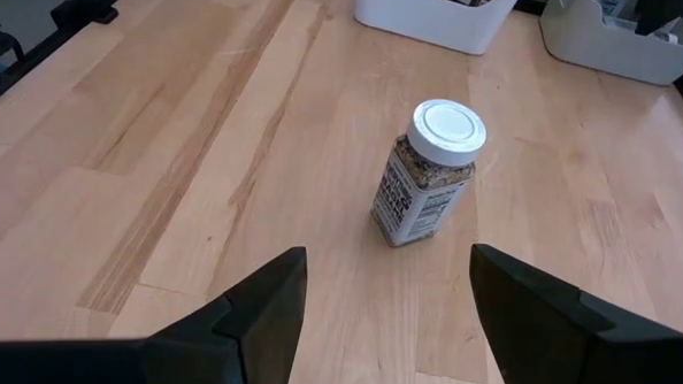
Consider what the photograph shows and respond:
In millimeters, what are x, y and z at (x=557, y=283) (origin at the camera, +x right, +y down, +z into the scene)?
(47, 20, 78)

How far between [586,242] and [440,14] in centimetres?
30.0

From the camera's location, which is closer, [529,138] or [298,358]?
[298,358]

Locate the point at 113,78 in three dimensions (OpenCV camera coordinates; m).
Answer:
(-0.215, -0.107, 0.355)

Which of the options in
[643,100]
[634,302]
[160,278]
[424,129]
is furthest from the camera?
[643,100]

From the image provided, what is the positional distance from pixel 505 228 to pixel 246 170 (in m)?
0.22

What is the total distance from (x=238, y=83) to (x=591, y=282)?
0.36 meters

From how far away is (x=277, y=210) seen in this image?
0.29 meters

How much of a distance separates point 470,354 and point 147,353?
0.810 feet

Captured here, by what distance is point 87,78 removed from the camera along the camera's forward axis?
1.147 feet

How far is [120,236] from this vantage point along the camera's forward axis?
10.21 inches

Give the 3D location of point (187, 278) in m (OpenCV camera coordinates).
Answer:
(-0.102, 0.058, 0.247)

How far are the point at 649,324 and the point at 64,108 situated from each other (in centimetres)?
40.2

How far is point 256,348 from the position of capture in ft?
0.22

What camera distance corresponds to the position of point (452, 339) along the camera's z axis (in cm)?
24.6

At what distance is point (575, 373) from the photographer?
0.06 meters

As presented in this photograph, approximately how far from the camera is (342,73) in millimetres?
410

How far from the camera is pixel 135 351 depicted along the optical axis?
1.41 inches

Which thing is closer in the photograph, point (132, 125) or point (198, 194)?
point (198, 194)

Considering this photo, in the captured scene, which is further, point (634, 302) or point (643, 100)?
point (643, 100)

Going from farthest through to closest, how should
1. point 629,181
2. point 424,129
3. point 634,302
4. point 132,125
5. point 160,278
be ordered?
point 629,181, point 132,125, point 634,302, point 160,278, point 424,129

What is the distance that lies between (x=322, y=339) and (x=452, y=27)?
391 mm

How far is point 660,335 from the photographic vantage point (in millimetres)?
57
